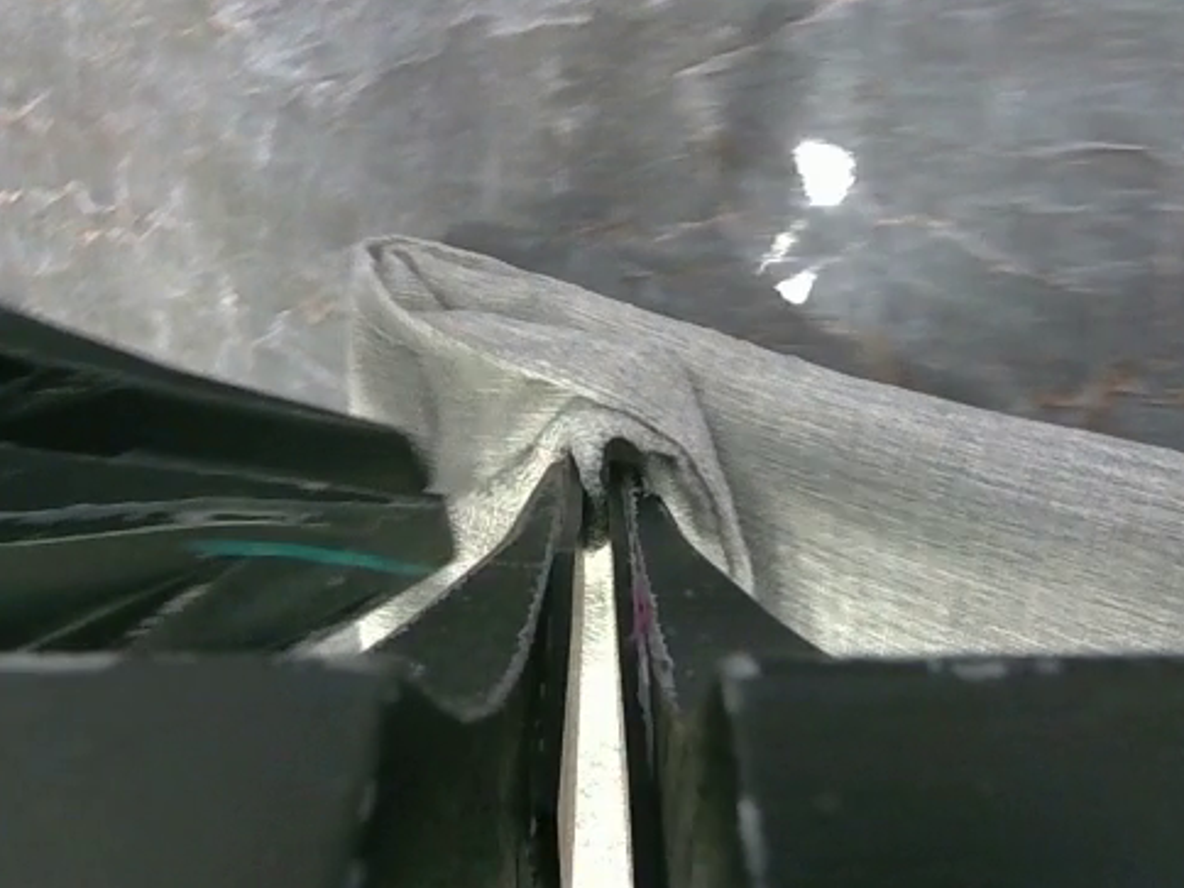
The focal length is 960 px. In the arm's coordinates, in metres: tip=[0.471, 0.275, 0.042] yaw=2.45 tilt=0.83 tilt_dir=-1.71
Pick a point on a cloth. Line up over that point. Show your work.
Cloth: pixel (903, 522)
Spot straight below the gripper: (624, 471)
Offset right in the picture ~ 0.042 m
Offset up in the picture ~ -0.008 m
Picture right, in the arm's axes = (cos(yaw), sin(yaw)) = (cos(2.45), sin(2.45)) = (-0.770, 0.638)
Picture up, in the arm's axes = (-sin(yaw), cos(yaw)) = (-0.638, -0.770)
Move = offset right * picture right + offset up * picture up = 0.042 * (-0.770, 0.638) + (-0.008) * (-0.638, -0.770) = (-0.027, 0.033) m
New position = tip + move = (0.471, 0.275) + (-0.027, 0.033) = (0.444, 0.308) m
Distance to move = sqrt((-0.027)**2 + 0.033**2) = 0.043 m
Lined up before the move (within 0.02 m)? 0.043 >= 0.02, so no
